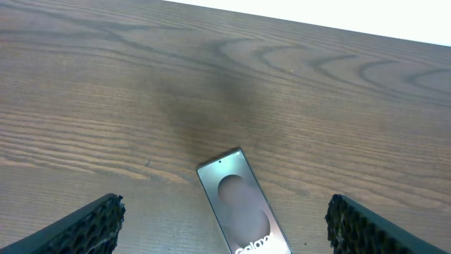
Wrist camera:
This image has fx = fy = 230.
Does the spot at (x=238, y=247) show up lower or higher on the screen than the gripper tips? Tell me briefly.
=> The spot at (x=238, y=247) is lower in the photo.
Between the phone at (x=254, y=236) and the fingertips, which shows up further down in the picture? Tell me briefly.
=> In the picture, the phone at (x=254, y=236) appears further down.
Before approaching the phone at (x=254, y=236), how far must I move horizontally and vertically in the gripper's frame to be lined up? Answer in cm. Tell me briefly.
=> You'd move 3.8 centimeters right and 20.2 centimeters down.
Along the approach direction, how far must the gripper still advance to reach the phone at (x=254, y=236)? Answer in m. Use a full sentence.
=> Only counting the approach direction, the phone at (x=254, y=236) is forward of the fingertip plane by 0.146 meters.
